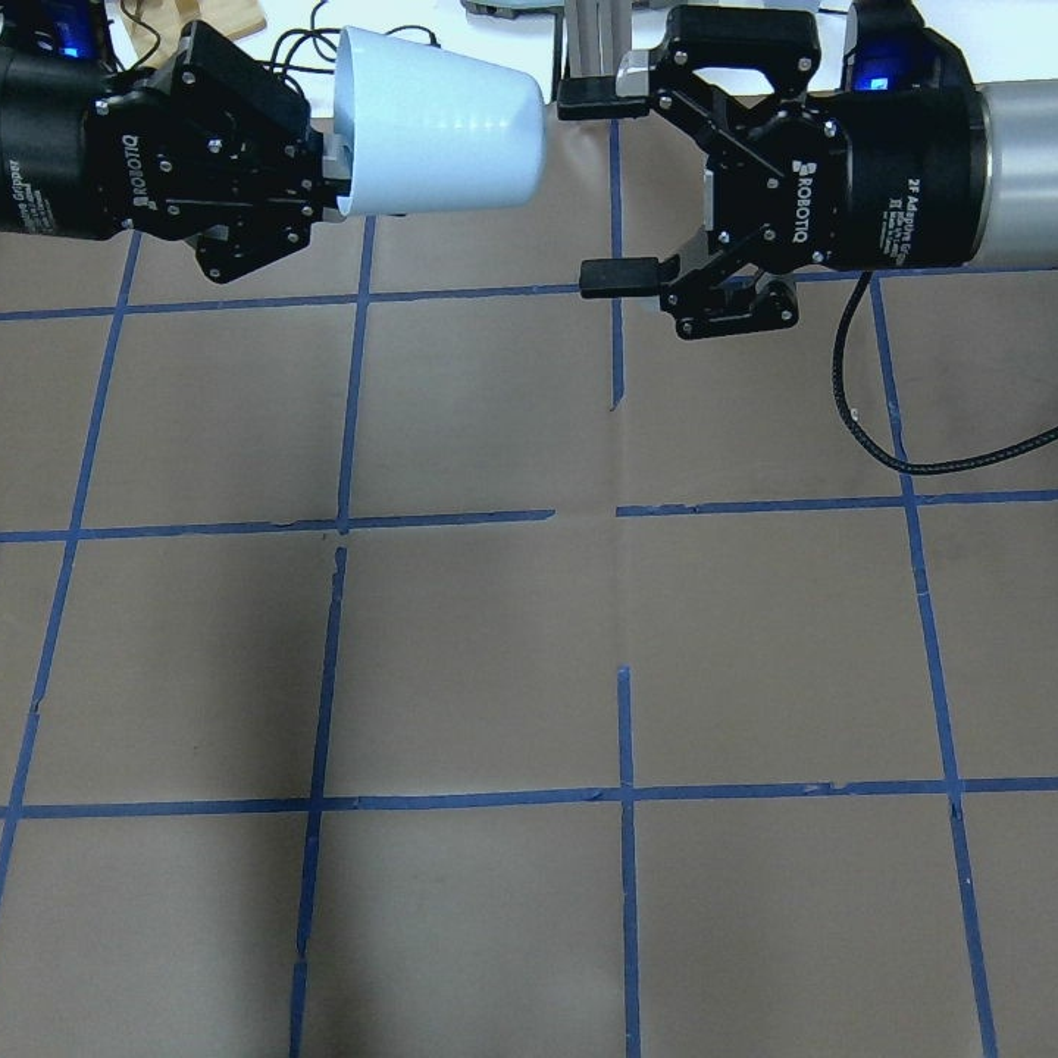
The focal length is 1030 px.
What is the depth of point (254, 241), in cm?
48.7
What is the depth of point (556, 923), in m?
0.75
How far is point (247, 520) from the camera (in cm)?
90.0
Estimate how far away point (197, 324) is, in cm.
99.0
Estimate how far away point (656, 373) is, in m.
0.94
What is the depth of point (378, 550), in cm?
88.1
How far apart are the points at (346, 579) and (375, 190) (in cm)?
49.5
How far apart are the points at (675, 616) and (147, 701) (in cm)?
43.5
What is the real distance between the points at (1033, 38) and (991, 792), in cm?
89.7
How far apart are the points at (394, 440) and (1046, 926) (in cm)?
65.1
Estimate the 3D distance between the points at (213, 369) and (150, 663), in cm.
28.8
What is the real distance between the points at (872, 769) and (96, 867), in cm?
59.6
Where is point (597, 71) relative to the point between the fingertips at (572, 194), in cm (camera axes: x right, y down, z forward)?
1.1, -3.5, -4.5
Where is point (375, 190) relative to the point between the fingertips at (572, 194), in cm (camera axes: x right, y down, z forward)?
-8.1, 0.9, -3.3
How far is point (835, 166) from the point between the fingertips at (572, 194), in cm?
11.6
